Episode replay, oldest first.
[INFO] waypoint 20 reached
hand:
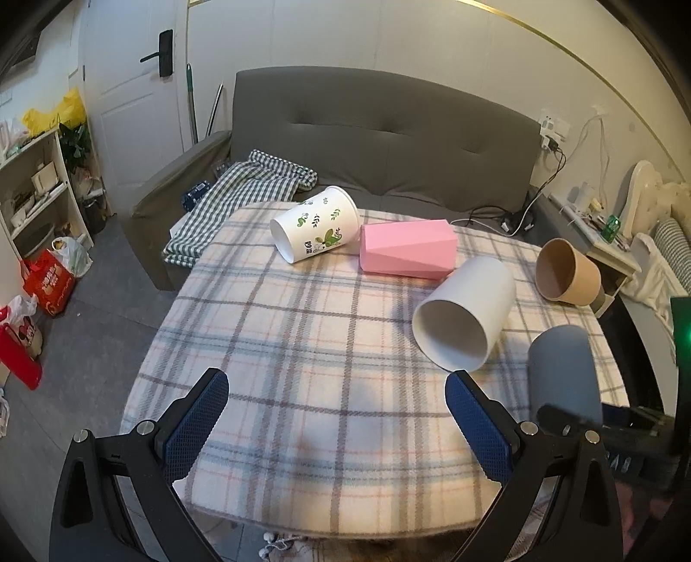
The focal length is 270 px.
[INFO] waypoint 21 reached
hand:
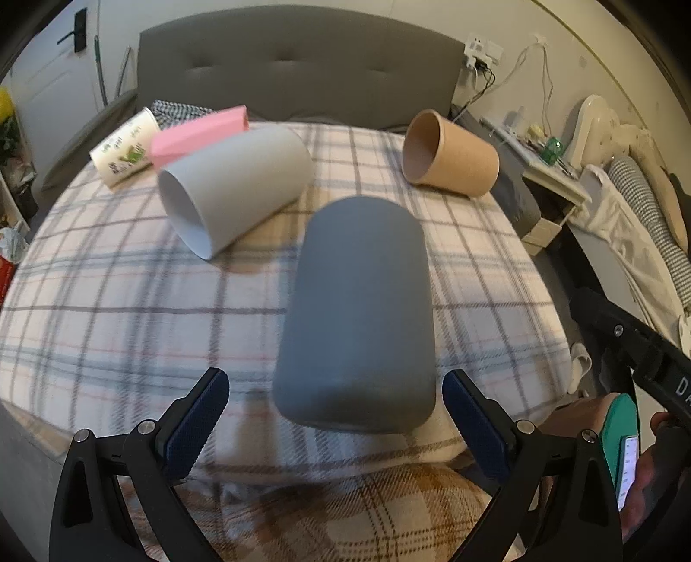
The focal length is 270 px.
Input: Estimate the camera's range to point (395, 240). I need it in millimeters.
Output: roughly 118 millimeters
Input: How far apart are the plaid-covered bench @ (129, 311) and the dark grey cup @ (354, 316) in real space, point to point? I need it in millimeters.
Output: roughly 153 millimeters
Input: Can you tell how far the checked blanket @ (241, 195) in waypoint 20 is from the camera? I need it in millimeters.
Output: roughly 695 millimeters
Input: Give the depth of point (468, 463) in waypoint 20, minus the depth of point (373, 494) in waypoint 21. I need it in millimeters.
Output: 52 millimeters
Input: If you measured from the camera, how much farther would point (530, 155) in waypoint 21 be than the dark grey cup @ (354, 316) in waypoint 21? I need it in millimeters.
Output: roughly 542 millimeters
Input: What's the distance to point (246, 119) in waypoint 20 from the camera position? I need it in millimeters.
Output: roughly 783 millimeters
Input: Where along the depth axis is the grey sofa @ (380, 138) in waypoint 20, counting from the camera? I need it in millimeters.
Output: roughly 775 millimeters
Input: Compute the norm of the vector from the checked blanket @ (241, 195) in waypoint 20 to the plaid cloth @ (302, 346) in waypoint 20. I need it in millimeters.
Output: roughly 628 millimeters
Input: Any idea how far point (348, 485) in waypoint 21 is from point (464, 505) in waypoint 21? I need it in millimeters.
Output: roughly 62 millimeters
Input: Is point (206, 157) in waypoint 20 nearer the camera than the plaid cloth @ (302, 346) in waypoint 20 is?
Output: no
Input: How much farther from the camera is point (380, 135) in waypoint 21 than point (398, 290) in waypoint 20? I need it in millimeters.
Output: 59 millimeters
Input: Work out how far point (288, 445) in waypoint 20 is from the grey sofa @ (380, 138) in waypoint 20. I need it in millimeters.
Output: roughly 899 millimeters
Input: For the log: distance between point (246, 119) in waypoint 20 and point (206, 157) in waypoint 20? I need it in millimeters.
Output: roughly 205 millimeters
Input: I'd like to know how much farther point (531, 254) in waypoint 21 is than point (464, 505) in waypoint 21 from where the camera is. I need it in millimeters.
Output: roughly 961 millimeters
